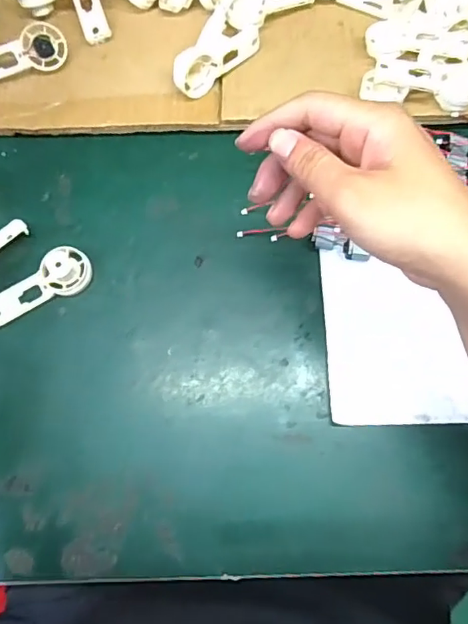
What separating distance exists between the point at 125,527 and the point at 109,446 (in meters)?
0.061

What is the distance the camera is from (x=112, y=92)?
0.475m

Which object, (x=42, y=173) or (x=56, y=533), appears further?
(x=42, y=173)

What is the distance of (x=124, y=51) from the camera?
1.609ft

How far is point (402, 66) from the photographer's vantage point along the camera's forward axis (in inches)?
17.00

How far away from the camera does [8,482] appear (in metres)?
0.408

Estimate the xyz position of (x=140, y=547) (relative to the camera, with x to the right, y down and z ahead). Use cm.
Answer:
(-6.9, 17.5, 39.5)

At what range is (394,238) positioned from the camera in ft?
0.808

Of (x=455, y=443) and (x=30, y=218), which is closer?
(x=455, y=443)

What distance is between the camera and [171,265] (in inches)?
17.58

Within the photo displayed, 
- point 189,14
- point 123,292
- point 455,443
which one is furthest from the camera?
point 189,14

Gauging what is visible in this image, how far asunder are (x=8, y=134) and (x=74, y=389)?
0.244 m

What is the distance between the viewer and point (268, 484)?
1.334 feet

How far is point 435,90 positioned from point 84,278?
342 millimetres

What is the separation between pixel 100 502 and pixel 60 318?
5.90 inches

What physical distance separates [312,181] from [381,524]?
275 mm

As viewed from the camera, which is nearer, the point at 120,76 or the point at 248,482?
the point at 248,482

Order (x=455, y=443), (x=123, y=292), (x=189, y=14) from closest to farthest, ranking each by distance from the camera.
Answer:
(x=455, y=443) < (x=123, y=292) < (x=189, y=14)

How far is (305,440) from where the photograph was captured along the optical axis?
408 millimetres

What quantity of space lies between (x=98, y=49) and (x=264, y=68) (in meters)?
0.164

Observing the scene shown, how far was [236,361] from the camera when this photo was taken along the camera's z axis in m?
0.427

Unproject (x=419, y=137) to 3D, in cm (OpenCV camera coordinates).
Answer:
(9.1, -8.5, 24.3)

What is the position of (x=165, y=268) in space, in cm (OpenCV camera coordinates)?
(-5.9, -3.8, 44.6)
